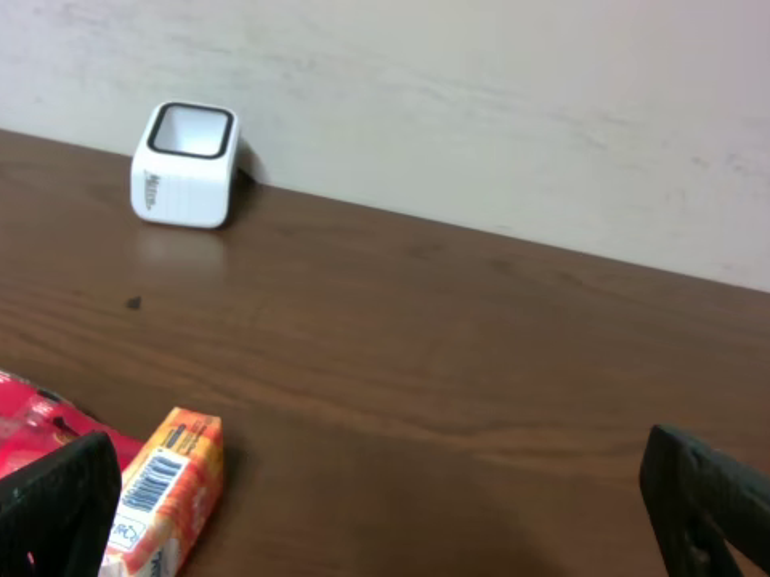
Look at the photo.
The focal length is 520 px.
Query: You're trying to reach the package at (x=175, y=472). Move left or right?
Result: left
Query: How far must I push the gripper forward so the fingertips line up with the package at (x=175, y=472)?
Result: 90 millimetres
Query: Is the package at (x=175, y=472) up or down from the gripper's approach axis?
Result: down
